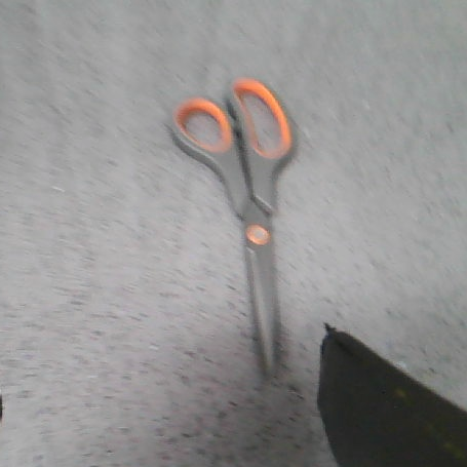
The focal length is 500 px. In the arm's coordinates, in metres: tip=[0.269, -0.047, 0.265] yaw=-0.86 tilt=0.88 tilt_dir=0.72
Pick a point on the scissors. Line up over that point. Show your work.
Scissors: at (248, 166)
Spot straight below the gripper: (167, 451)
Offset right in the picture ≈ 0.056 m
Offset up in the picture ≈ 0.158 m
Picture right, in the arm's axes = (cos(yaw), sin(yaw)) = (cos(-0.86), sin(-0.86)) = (0.652, -0.758)
Picture up, in the arm's axes = (-sin(yaw), cos(yaw)) = (0.758, 0.652)
Move = offset right × picture right + offset up × picture up = 0.056 × (0.652, -0.758) + 0.158 × (0.758, 0.652) = (0.156, 0.061) m
New position = tip + move = (0.269, -0.047) + (0.156, 0.061) = (0.425, 0.014) m
Length of the move = √(0.156² + 0.061²) = 0.168 m
Lined up before moving (within 0.02 m)? 0.168 ≥ 0.02, so no
